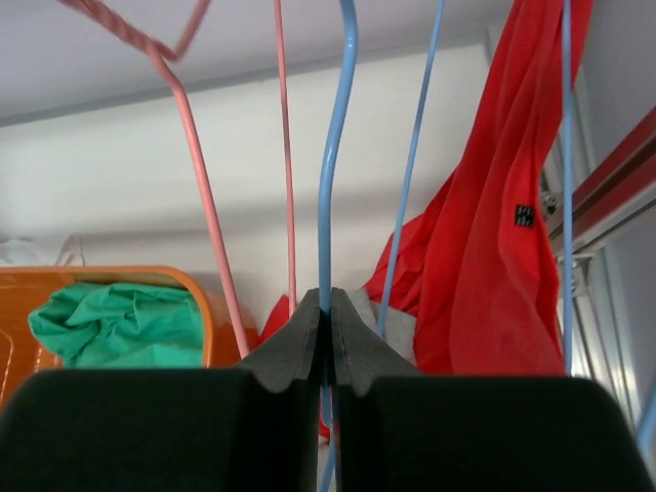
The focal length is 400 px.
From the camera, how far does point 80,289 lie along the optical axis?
0.457 metres

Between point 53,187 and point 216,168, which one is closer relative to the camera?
point 216,168

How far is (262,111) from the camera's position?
0.619 m

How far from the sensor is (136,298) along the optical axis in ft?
1.503

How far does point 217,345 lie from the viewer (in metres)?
0.375

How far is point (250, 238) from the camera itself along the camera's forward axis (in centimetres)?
57.3

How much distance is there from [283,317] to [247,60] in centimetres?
40.8

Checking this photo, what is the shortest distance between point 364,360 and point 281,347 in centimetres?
2.0

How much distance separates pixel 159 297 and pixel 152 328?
38mm

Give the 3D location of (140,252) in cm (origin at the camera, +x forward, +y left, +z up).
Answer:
(61.3, 29.0, -0.2)

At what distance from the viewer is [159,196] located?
62.8cm

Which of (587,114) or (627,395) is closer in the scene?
(627,395)

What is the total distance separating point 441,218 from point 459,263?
0.053 metres

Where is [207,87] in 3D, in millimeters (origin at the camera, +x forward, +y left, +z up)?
(658, 201, 271)

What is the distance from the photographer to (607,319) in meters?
0.429

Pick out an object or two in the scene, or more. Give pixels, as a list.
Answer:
- thin blue wire hanger (333, 154)

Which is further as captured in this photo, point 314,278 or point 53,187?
point 53,187

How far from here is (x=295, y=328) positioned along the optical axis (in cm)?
10.3
